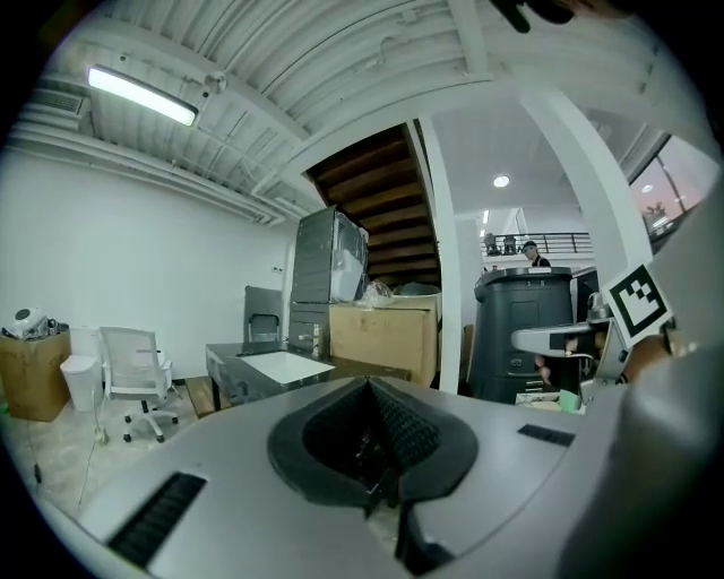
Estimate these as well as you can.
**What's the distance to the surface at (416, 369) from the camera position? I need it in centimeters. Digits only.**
67.9

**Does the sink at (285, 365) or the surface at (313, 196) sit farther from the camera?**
surface at (313, 196)

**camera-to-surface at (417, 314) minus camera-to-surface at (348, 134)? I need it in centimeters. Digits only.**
-59.4

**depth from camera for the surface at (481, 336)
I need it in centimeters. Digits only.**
88.1

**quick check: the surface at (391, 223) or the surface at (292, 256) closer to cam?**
surface at (391, 223)

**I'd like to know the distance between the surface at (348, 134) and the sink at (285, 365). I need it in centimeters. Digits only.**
191.1

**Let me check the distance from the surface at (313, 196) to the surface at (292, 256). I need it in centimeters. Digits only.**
139.8

